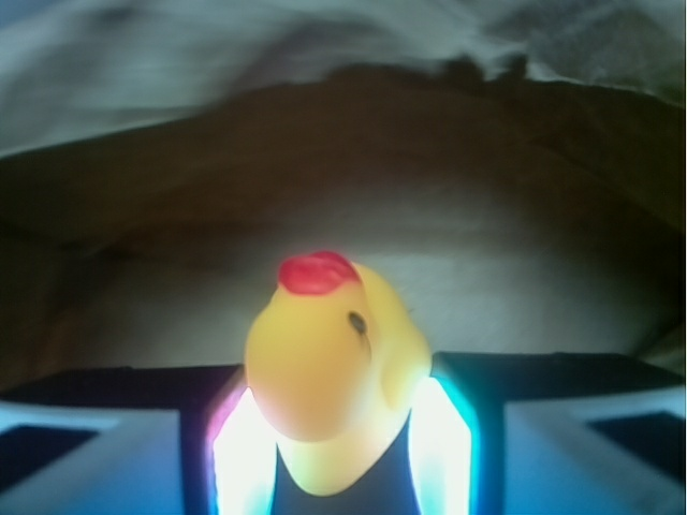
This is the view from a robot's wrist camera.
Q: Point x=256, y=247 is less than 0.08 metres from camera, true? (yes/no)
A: No.
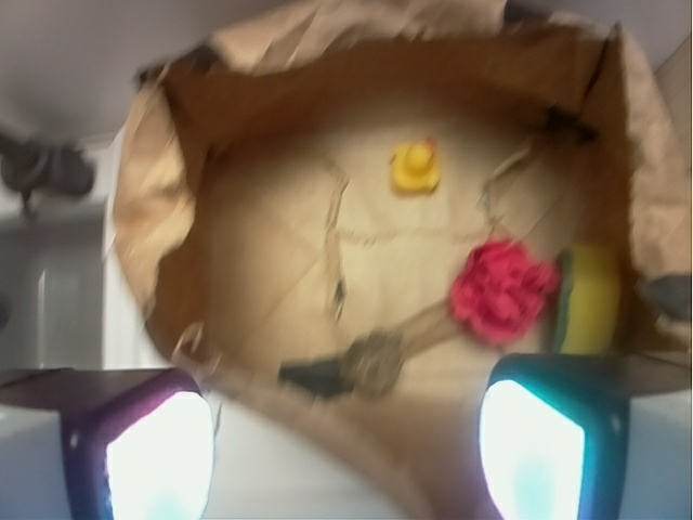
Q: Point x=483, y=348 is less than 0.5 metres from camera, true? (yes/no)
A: Yes.
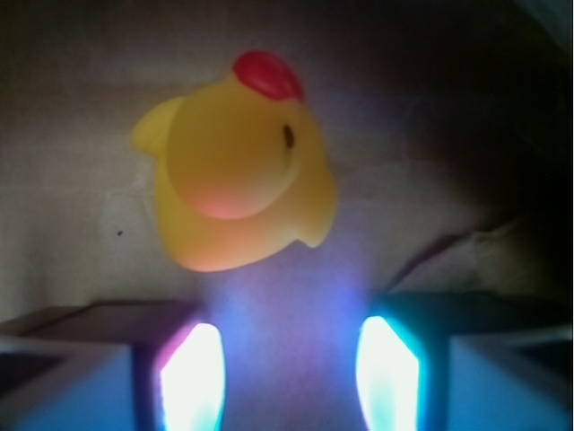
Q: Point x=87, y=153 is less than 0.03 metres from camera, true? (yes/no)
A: No.
